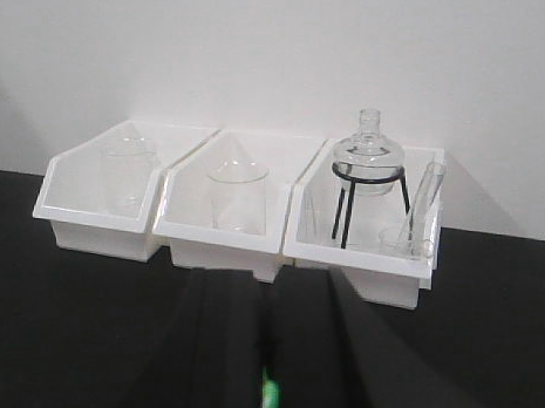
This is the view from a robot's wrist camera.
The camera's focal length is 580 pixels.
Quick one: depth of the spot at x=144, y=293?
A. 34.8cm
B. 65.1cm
B. 65.1cm

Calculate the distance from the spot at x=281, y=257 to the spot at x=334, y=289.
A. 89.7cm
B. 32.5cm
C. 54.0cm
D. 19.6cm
C. 54.0cm

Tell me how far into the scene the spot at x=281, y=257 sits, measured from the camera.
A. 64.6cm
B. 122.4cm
A. 64.6cm

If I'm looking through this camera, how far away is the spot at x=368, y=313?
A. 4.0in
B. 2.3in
A. 4.0in

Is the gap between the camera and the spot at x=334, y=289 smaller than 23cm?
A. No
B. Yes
B. Yes

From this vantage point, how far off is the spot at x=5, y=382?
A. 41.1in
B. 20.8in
B. 20.8in

